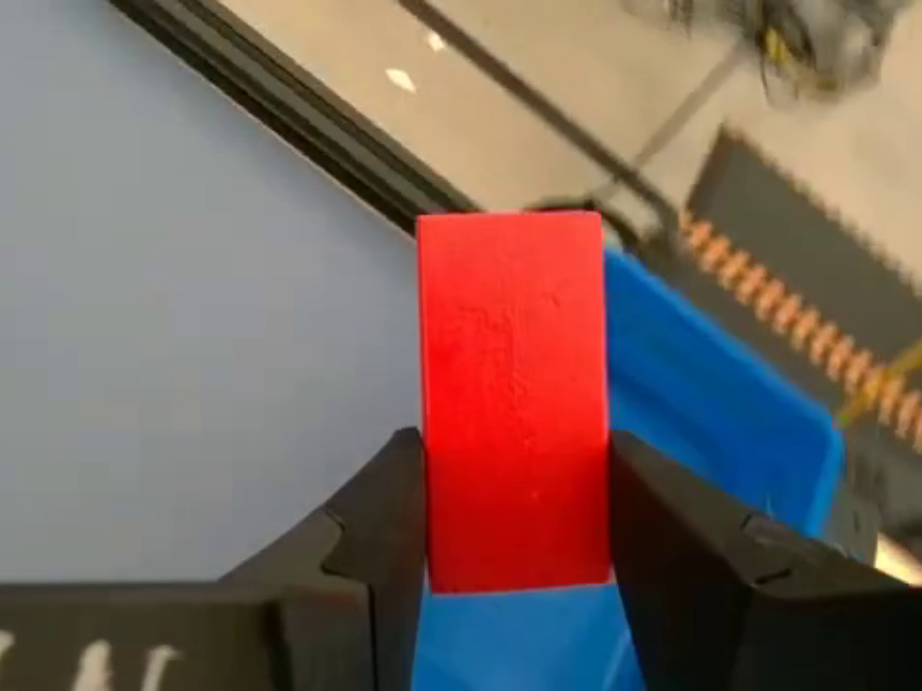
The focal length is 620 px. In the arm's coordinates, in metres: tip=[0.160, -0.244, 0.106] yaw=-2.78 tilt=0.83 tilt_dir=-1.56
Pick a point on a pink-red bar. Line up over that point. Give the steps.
Pink-red bar: at (509, 346)
Spot straight below the gripper: (510, 453)
Offset right in the image ≈ -0.007 m
Offset up in the image ≈ 0.012 m
Image right, in the arm's axes = (cos(yaw), sin(yaw)) = (cos(-2.78), sin(-2.78)) = (-0.935, -0.354)
Image up, in the arm's axes = (-sin(yaw), cos(yaw)) = (0.354, -0.935)
Move = offset right × image right + offset up × image up = -0.007 × (-0.935, -0.354) + 0.012 × (0.354, -0.935) = (0.011, -0.009) m
Target = tip + move = (0.160, -0.244) + (0.011, -0.009) = (0.171, -0.253) m
Length of the move = √(0.011² + (-0.009)²) = 0.014 m
Lined up before the move (within 0.02 m)? 0.014 < 0.02, so yes
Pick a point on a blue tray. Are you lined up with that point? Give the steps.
Blue tray: at (707, 423)
Spot straight below the gripper: (510, 453)
Offset right in the image ≈ 0.125 m
Offset up in the image ≈ 0.042 m
Image right, in the arm's axes = (cos(yaw), sin(yaw)) = (cos(-2.78), sin(-2.78)) = (-0.935, -0.354)
Image up, in the arm's axes = (-sin(yaw), cos(yaw)) = (0.354, -0.935)
Move = offset right × image right + offset up × image up = 0.125 × (-0.935, -0.354) + 0.042 × (0.354, -0.935) = (-0.102, -0.084) m
Target = tip + move = (0.160, -0.244) + (-0.102, -0.084) = (0.058, -0.328) m
Length of the move = √((-0.102)² + (-0.084)²) = 0.132 m
Lined up (within 0.02 m)? 0.132 ≥ 0.02, so no
